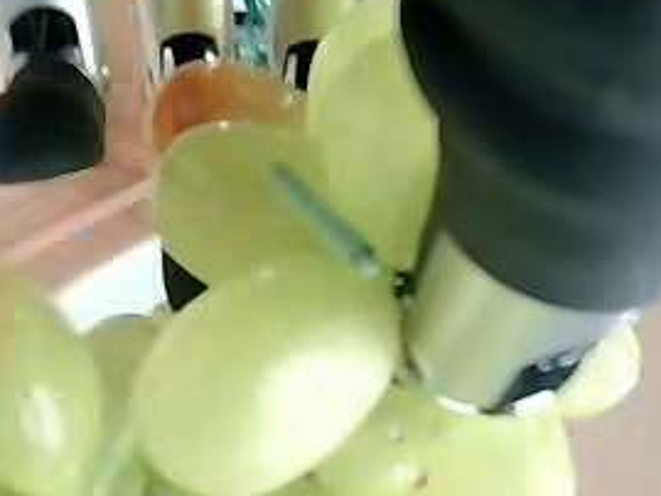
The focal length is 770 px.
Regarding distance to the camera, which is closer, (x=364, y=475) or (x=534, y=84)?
(x=534, y=84)

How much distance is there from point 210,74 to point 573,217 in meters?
0.085

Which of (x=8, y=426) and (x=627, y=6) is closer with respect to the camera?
(x=627, y=6)

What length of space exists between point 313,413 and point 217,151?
0.042 meters

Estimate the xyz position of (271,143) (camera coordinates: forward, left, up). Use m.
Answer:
(0.108, 0.008, 0.014)

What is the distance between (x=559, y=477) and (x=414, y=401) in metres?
0.025

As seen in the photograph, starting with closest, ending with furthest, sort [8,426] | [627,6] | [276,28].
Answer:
1. [627,6]
2. [8,426]
3. [276,28]

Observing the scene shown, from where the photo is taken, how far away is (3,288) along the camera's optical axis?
9.5 cm

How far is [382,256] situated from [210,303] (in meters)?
0.022

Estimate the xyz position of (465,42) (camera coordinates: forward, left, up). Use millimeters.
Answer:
(70, -11, 17)

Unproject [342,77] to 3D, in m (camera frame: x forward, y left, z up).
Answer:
(0.101, -0.001, 0.021)

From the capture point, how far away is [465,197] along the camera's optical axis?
0.078 metres

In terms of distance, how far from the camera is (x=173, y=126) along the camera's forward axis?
135 mm

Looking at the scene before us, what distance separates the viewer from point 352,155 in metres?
0.099

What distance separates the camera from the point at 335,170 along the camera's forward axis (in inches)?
4.02

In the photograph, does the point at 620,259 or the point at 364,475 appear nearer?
the point at 620,259

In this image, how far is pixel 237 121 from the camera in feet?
0.386

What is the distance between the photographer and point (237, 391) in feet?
0.278

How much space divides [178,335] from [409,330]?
0.028 metres

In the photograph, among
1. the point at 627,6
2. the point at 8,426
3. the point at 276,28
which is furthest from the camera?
the point at 276,28

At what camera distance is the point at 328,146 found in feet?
0.339

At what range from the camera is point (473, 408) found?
95 millimetres

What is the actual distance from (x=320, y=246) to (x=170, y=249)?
0.029 meters
